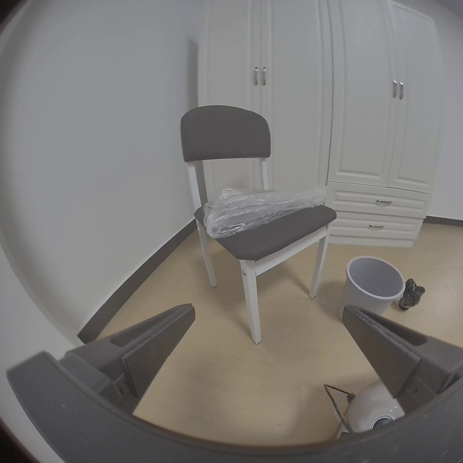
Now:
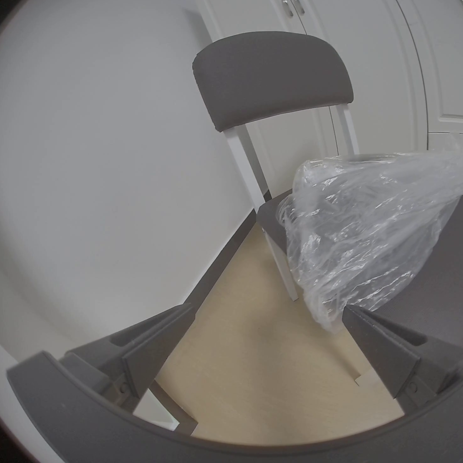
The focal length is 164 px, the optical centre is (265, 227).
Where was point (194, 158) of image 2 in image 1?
[157, 168]
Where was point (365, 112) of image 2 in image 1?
[285, 163]
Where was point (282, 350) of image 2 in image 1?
[200, 319]
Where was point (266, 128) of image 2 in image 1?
[216, 159]
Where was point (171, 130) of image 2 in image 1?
[146, 141]
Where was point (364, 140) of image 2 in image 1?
[281, 182]
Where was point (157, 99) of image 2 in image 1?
[144, 114]
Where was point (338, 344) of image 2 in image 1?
[242, 315]
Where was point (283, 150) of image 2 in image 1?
[224, 178]
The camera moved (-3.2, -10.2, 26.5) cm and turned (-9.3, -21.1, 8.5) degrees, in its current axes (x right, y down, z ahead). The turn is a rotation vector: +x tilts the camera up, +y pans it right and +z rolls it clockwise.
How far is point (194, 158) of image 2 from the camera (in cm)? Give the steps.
In image 1: (157, 168)
Lens distortion: too large to triangulate
Estimated depth: about 72.8 cm
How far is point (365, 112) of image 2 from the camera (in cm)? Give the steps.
In image 1: (285, 163)
Lens distortion: too large to triangulate
Estimated depth: about 49.2 cm
